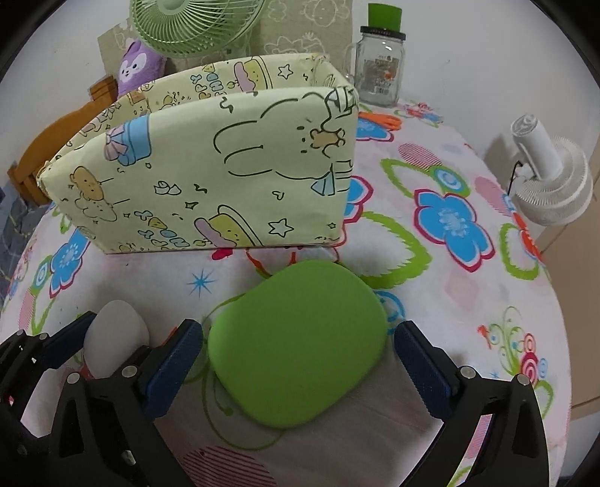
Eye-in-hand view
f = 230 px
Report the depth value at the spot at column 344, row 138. 0.080 m
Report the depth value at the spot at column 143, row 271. 0.140 m
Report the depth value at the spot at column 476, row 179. 0.195 m
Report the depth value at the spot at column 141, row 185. 0.090 m
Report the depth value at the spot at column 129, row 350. 0.094 m
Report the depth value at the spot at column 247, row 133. 0.076 m
